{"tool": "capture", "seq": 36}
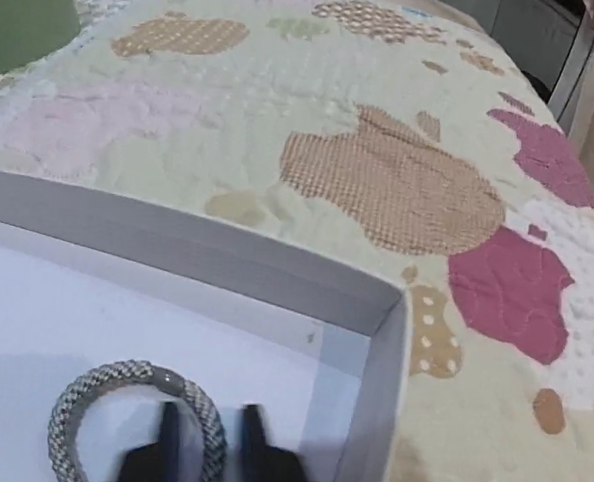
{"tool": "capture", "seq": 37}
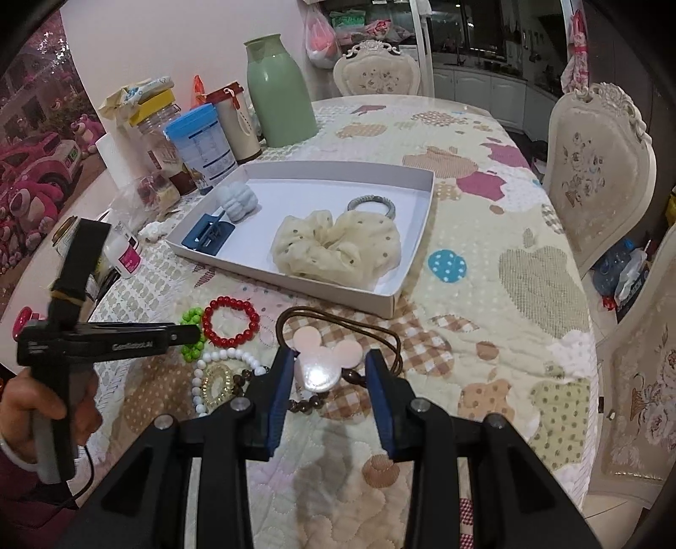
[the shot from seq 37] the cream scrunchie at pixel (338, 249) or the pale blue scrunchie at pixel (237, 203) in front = the cream scrunchie
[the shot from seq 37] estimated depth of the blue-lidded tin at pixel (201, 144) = 378 mm
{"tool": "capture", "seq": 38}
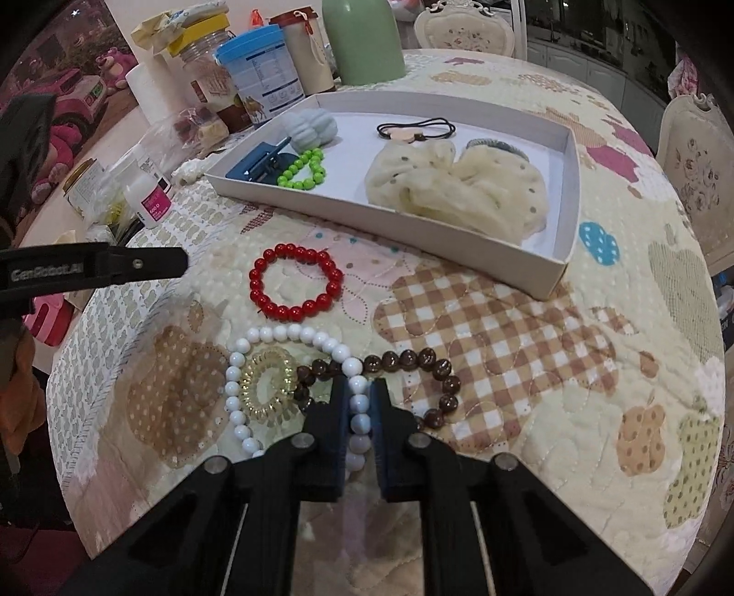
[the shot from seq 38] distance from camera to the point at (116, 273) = 100 mm
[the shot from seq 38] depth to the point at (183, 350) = 180 mm
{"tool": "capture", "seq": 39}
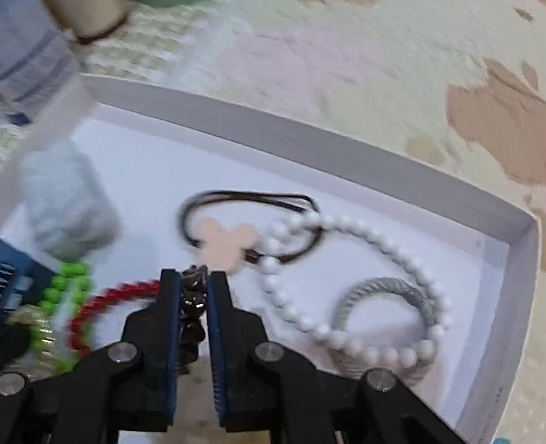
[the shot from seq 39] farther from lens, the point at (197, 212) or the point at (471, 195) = the point at (197, 212)
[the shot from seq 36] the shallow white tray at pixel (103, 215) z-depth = 146 mm
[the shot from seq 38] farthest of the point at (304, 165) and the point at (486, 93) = the point at (486, 93)
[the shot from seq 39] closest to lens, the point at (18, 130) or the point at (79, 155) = the point at (79, 155)
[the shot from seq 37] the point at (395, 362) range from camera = 191 mm
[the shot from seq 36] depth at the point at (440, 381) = 147 mm
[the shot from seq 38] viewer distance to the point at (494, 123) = 224 mm
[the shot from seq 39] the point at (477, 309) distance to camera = 175 mm
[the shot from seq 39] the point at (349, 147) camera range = 196 mm
